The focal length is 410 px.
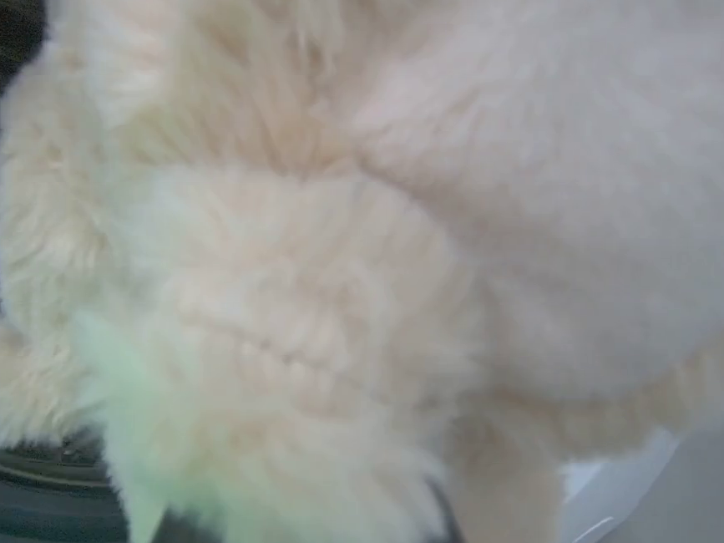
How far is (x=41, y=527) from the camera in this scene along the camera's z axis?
0.18 meters

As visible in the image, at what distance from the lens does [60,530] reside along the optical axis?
19.2 cm

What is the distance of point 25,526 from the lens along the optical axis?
0.588 feet

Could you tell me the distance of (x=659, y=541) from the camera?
49.6cm

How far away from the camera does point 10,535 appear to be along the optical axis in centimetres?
17.0
